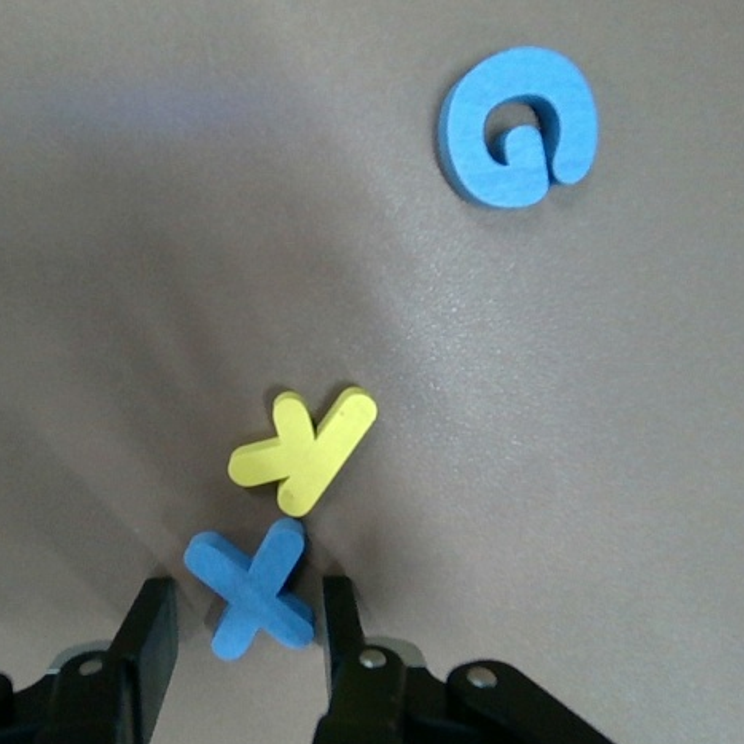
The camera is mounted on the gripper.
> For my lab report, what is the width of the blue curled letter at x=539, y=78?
0.033 m
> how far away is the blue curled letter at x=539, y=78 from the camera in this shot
0.126 m
